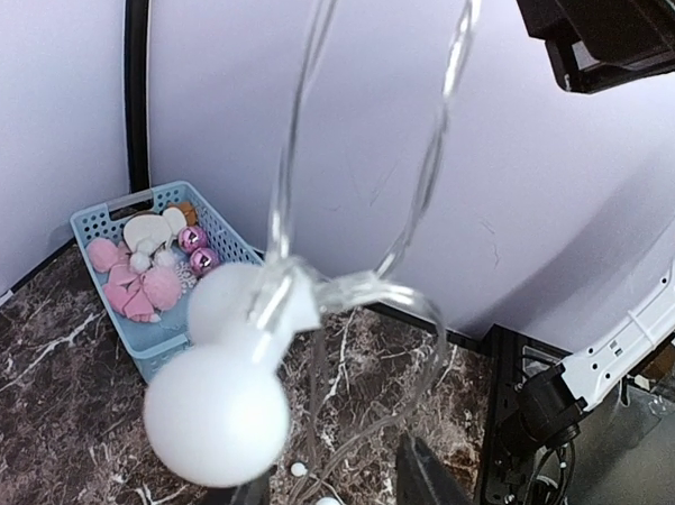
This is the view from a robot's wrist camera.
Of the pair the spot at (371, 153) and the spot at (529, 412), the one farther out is the spot at (371, 153).
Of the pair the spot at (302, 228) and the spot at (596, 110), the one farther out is the spot at (302, 228).
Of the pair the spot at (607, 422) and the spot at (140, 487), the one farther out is the spot at (607, 422).
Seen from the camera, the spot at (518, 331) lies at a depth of 61.7 cm.
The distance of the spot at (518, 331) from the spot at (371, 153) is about 39.7 cm.
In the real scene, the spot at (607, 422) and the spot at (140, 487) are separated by 67.7 cm, point to point.
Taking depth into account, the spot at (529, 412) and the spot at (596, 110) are 37.3 cm apart.
